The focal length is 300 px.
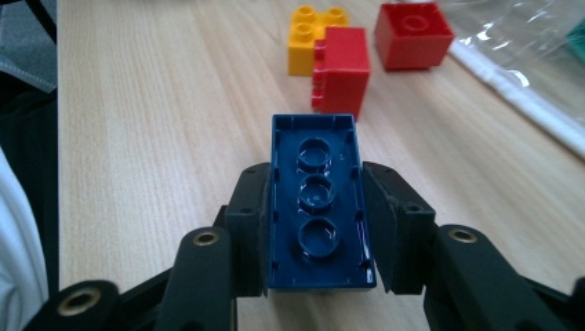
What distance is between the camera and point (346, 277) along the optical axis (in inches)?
3.03

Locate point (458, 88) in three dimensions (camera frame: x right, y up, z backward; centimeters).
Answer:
(9.0, 4.2, -16.2)

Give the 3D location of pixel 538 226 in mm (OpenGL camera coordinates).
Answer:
(100, -25, -120)

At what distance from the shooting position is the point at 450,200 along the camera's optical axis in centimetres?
12.7

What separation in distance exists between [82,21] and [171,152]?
5.15 inches

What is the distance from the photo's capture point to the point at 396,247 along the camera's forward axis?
69 mm

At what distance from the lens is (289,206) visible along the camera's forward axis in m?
0.087

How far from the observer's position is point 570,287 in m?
0.108

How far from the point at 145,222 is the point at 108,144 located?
48mm

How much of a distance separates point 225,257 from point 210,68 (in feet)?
0.448

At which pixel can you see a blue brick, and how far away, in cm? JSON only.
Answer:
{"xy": [315, 200], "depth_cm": 8.8}

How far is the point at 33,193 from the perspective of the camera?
0.635 feet

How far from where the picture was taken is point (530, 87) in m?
0.162

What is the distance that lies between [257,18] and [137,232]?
0.494 ft

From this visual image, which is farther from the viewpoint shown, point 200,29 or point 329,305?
point 200,29

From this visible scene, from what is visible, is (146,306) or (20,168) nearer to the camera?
(146,306)

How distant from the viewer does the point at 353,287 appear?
0.243 ft

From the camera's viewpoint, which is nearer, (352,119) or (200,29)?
(352,119)
